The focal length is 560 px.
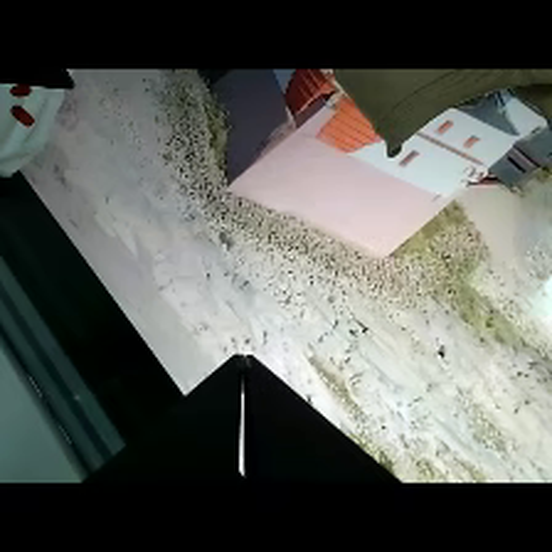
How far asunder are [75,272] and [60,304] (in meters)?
0.034

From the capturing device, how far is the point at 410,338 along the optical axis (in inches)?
17.46

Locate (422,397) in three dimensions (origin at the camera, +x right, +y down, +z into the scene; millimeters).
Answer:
(139, 69, 429)

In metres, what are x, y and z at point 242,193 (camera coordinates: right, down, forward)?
(0.003, -0.104, 0.519)

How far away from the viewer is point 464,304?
1.448ft

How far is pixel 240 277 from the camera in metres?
0.496

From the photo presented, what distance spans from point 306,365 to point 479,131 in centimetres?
24.2

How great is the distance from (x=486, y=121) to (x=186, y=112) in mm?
276

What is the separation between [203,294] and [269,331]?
71 millimetres

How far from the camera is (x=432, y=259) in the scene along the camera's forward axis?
0.457m

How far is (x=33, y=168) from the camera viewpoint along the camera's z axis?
596 millimetres

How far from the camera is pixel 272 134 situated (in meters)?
0.524

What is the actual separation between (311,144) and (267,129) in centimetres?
4.6

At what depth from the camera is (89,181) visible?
1.871 ft

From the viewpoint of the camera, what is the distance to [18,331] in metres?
0.552

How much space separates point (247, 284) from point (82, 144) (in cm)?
24.4

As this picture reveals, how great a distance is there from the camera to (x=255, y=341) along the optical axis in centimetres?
47.7

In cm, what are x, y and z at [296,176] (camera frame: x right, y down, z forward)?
(5.1, -11.7, 50.6)
